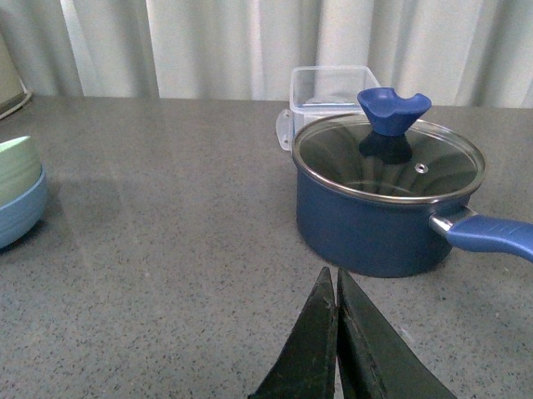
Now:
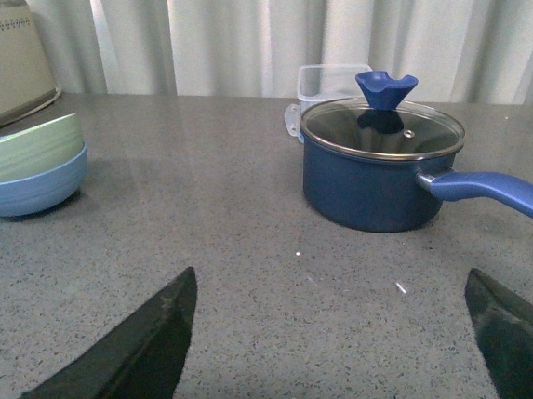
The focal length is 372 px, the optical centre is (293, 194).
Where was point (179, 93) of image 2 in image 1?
[162, 95]
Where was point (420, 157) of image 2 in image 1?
[435, 200]
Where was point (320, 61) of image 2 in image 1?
[315, 62]
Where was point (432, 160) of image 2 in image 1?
[447, 202]
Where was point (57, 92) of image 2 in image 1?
[26, 95]
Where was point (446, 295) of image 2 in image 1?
[465, 366]
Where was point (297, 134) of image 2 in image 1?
[289, 148]
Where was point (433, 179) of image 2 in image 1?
[449, 226]
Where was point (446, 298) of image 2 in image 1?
[467, 370]
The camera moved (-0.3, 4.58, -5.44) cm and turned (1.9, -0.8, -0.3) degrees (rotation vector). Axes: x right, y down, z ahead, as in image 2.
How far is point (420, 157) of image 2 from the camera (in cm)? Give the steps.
In image 1: (435, 200)
Lens distortion: small
Corrected for the turn = (435, 200) rotated by (-1.9, 0.8, 0.3) degrees = (441, 213)
Parallax in y = 213 - 157 = 56 px
Pixels from centre = 213 - 194 = 19 px
Depth = (focal length · move down - pixels from centre · move ahead) / parallax = (372 · 4.58 - 19 · (-5.44)) / 56 = (1703.76 - (-103.36)) / 56 = 1807.12 / 56 = 32.3 cm
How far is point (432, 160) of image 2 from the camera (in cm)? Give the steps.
In image 1: (447, 202)
Lens distortion: small
Corrected for the turn = (447, 202) rotated by (-1.9, 0.8, 0.3) degrees = (453, 215)
Parallax in y = 215 - 160 = 55 px
Pixels from centre = 215 - 194 = 21 px
Depth = (focal length · move down - pixels from centre · move ahead) / parallax = (372 · 4.58 - 21 · (-5.44)) / 55 = (1703.76 - (-114.24)) / 55 = 1818 / 55 = 33.1 cm
